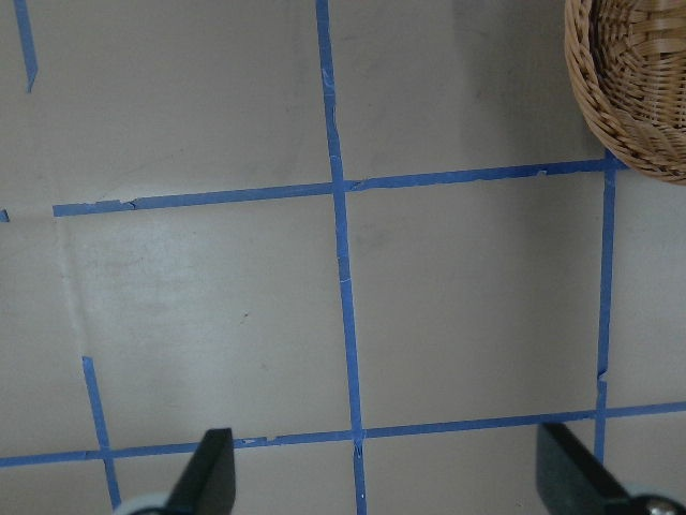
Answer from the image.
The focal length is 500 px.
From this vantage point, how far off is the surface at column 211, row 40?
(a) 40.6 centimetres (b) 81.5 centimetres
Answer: (a) 40.6 centimetres
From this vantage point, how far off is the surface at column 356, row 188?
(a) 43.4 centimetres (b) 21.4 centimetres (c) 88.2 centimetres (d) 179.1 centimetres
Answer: (a) 43.4 centimetres
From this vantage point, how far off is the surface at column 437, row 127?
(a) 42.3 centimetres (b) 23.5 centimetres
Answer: (a) 42.3 centimetres
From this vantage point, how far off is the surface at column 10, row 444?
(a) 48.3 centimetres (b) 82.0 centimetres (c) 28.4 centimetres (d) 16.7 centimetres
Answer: (a) 48.3 centimetres
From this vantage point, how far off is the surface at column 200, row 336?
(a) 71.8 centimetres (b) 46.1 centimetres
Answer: (b) 46.1 centimetres
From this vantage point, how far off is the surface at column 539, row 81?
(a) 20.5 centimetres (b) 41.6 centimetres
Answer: (b) 41.6 centimetres
